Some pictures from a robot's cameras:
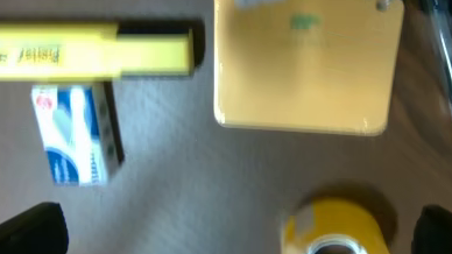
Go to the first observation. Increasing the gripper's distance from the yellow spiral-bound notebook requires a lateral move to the left.
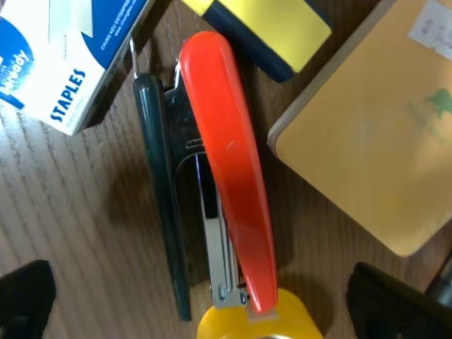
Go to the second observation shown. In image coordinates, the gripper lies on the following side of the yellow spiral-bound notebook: left.
